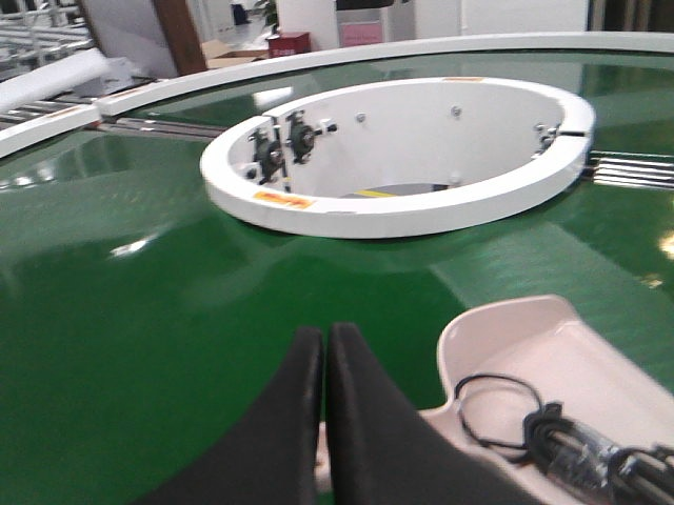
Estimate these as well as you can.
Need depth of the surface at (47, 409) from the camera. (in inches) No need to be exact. About 16 inches
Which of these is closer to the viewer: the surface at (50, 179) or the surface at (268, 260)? The surface at (268, 260)
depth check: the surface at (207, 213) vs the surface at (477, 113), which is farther The surface at (477, 113)
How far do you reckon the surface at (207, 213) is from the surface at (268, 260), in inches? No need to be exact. About 7 inches
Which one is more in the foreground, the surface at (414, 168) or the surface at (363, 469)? The surface at (363, 469)
